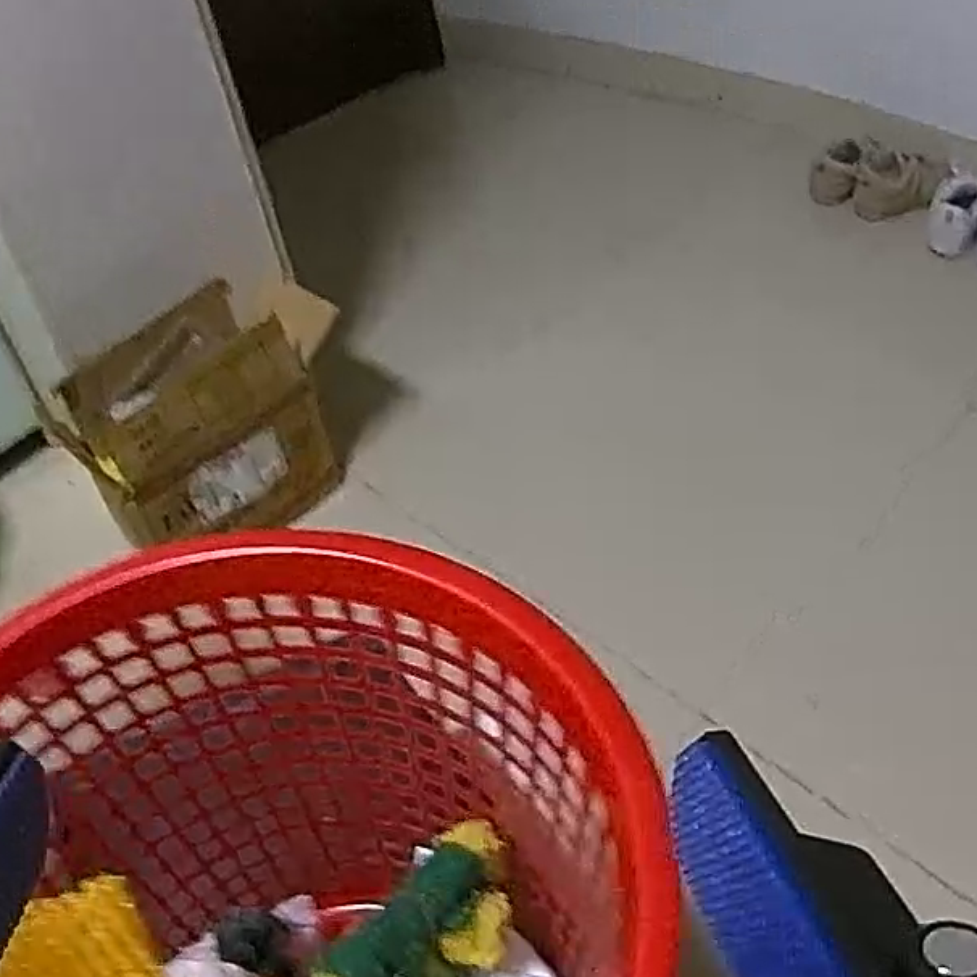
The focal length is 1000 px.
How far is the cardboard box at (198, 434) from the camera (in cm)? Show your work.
Real size ≈ 28.6 cm
Edge pixels: (104, 496), (313, 360)
Size in pixels = sqrt((313 - 104)^2 + (496 - 360)^2) = 249 px
Distance from the camera = focal length * real size / size in pixels = 1000 * 28.6 / 249 = 114.9 cm
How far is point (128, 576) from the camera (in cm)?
26.6
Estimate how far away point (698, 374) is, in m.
1.262
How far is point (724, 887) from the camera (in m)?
0.098
